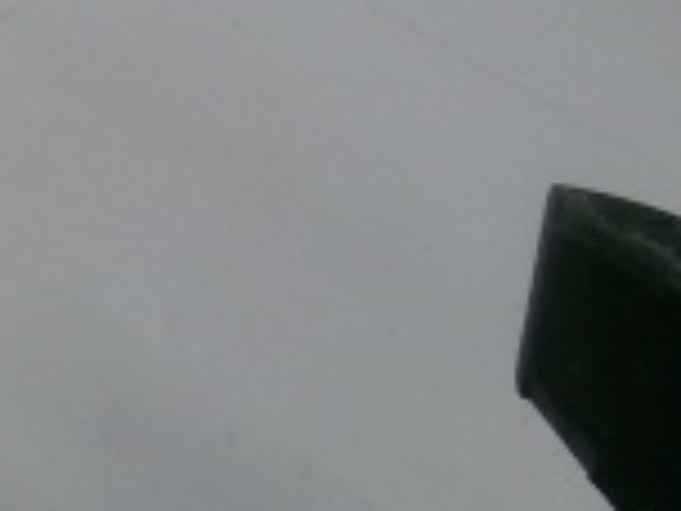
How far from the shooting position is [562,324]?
0.339ft

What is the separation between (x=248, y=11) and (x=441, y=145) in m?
0.07

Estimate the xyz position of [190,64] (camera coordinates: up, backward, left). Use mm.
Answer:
(49, -248, 38)

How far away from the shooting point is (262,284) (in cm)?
20.5

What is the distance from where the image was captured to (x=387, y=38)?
305mm

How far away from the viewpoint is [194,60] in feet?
0.82

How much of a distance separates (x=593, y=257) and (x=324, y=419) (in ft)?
0.33

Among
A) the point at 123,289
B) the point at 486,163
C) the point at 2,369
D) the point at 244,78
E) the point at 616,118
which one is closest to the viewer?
the point at 2,369

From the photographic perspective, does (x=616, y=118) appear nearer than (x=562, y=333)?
No

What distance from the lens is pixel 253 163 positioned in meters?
0.23

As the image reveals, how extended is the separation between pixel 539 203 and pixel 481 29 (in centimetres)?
8.6

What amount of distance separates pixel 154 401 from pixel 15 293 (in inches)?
1.27

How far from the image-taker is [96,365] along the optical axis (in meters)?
0.17

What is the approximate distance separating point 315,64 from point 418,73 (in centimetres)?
3.7

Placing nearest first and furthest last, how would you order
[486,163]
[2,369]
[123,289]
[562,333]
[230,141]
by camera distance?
[562,333] < [2,369] < [123,289] < [230,141] < [486,163]

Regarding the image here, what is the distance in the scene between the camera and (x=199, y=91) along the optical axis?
0.793 feet

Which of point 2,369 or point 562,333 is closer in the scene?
point 562,333

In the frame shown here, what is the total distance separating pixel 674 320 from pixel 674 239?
0.01 metres

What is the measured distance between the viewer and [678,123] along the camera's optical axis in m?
0.35

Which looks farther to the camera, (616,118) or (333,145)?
(616,118)

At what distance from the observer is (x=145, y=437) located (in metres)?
0.17

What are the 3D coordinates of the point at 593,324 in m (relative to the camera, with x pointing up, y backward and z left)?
(-0.006, -0.098, -0.022)

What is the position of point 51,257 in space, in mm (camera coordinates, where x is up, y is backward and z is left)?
(-1, -182, 55)
